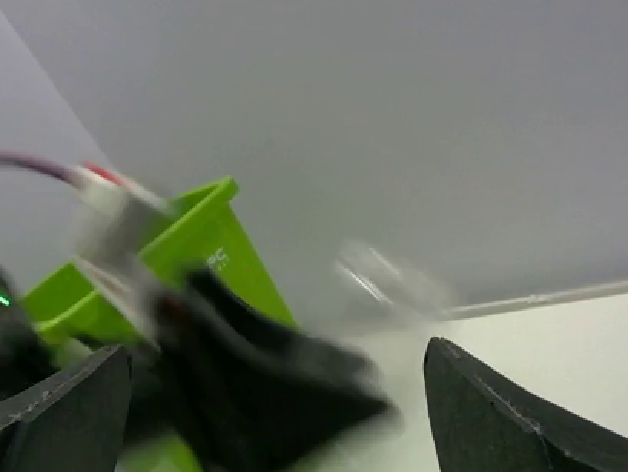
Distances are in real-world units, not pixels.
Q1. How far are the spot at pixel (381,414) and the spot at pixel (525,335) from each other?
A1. roughly 57.9 centimetres

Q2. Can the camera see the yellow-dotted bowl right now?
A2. no

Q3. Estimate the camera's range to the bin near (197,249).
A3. roughly 67.5 centimetres

